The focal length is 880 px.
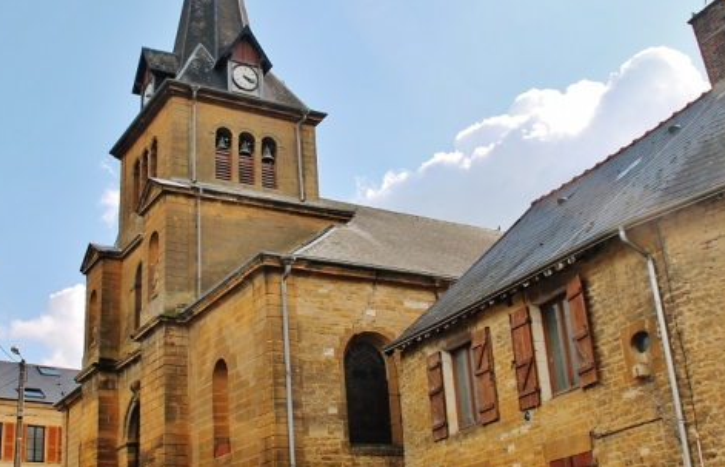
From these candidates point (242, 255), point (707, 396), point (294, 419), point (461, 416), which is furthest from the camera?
point (242, 255)

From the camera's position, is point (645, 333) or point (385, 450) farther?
point (385, 450)

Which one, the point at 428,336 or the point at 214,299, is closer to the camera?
the point at 428,336

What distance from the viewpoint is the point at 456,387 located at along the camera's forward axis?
570 inches

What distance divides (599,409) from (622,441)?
555 millimetres

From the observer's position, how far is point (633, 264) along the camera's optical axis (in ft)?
36.9

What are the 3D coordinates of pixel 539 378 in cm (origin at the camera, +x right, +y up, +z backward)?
(248, -203, -1262)

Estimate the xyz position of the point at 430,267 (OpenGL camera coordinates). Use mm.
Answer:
(1600, -801, -21108)

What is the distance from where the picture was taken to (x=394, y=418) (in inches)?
745

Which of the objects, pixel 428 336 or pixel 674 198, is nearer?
pixel 674 198

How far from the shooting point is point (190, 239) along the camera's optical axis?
21.7 metres

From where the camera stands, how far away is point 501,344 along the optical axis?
13488 millimetres

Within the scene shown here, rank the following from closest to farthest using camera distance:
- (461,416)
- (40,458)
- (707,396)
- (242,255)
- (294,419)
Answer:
(707,396)
(461,416)
(294,419)
(242,255)
(40,458)

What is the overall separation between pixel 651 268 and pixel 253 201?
13.7 meters

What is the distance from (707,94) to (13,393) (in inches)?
1371

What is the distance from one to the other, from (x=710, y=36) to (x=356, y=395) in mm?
9784

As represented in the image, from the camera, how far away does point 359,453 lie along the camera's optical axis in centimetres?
1792

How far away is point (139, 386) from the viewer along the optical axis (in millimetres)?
22317

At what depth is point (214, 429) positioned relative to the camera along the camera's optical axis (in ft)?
62.3

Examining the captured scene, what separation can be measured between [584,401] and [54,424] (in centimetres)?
3384

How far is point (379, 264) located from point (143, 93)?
1113 cm

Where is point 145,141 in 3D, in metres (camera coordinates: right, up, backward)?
(-6.46, 2.75, -25.86)

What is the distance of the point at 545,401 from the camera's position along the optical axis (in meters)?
12.4
